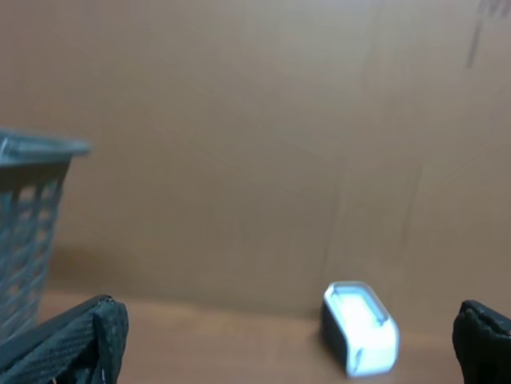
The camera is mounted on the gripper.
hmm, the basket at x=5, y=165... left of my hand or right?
left

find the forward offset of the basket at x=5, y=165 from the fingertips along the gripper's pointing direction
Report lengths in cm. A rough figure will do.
16 cm

